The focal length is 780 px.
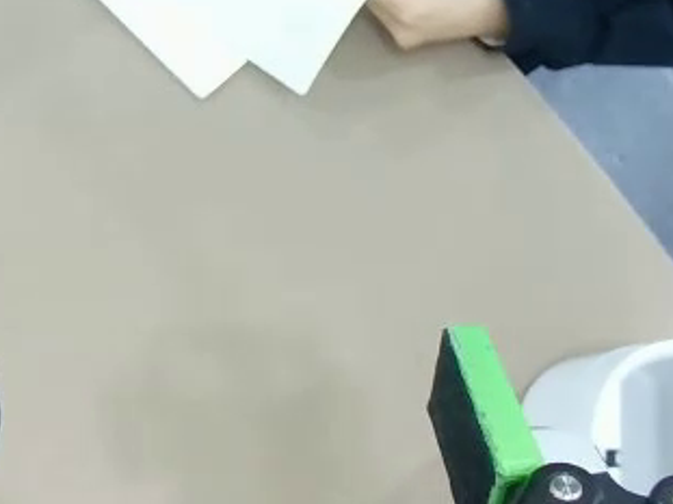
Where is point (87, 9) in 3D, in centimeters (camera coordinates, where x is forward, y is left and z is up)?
(57.4, 19.5, 18.8)

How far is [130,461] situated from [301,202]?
22.0 centimetres

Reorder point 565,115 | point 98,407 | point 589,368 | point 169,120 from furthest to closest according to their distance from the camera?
point 565,115, point 169,120, point 98,407, point 589,368

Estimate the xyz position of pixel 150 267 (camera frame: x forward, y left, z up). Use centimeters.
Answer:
(54.3, 13.0, -1.2)

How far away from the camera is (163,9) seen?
1.901 feet

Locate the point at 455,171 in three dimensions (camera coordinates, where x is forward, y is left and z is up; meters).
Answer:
(0.581, -0.089, 0.059)

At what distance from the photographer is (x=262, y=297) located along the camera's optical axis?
548mm

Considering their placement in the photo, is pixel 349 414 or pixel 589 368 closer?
pixel 589 368

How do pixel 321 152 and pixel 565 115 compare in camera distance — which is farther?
pixel 565 115

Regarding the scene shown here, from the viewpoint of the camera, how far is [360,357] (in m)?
0.55

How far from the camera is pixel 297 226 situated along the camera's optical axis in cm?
56.0

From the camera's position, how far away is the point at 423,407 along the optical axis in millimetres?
545

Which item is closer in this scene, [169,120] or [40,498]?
[40,498]

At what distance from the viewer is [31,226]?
53.8 cm

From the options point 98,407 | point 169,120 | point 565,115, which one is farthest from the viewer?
point 565,115

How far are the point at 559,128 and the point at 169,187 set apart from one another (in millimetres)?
302

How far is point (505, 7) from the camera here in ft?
1.84

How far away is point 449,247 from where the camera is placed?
1.868 ft

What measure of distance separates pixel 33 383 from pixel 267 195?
21.4cm

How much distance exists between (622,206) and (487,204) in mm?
113

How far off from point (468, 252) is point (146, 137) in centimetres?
25.0

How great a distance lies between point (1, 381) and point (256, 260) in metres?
0.20

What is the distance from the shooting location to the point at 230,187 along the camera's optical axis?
1.839 ft
